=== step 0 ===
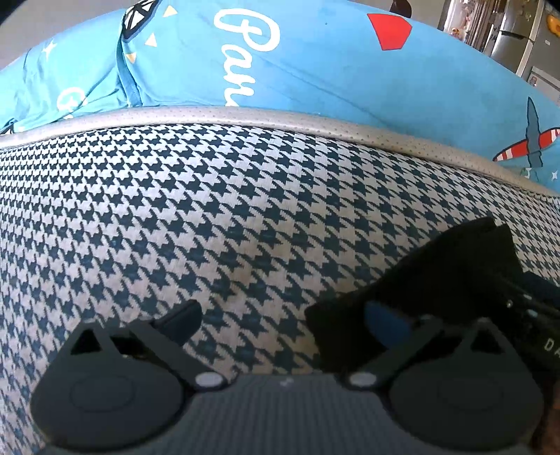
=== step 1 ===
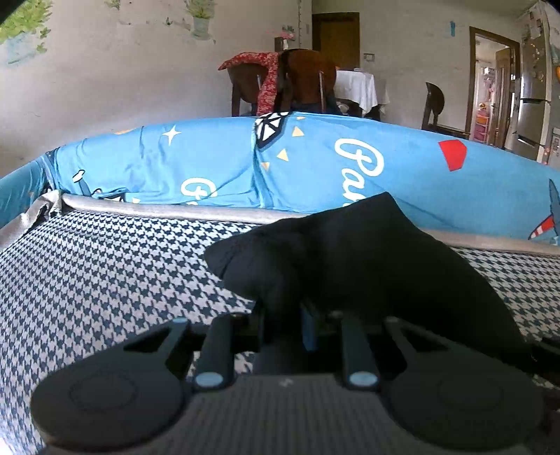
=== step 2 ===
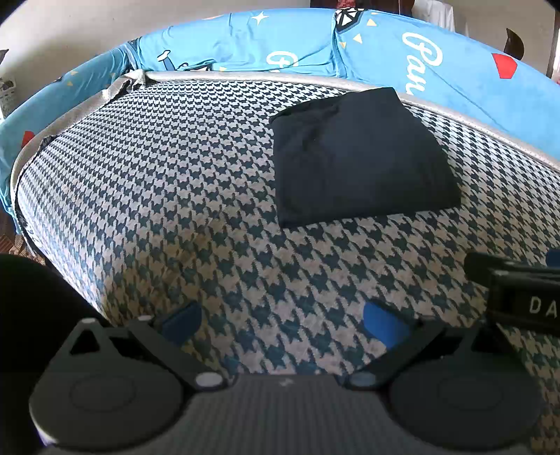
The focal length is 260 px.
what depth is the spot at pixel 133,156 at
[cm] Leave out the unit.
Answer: 34.3
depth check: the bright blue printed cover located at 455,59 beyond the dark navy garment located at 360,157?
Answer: Yes
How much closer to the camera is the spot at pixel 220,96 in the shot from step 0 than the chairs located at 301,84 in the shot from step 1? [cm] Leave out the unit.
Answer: 97.8
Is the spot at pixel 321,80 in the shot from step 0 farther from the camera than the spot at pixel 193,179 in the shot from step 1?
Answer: No
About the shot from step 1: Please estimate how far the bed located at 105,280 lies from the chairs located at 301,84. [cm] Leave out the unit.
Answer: 136.7
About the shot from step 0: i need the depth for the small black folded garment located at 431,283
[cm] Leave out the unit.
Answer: 14.9
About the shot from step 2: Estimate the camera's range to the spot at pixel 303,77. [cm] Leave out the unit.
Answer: 45.4
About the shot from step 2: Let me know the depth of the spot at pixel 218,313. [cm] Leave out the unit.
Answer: 18.5
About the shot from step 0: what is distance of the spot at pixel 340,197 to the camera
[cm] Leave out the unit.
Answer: 22.1
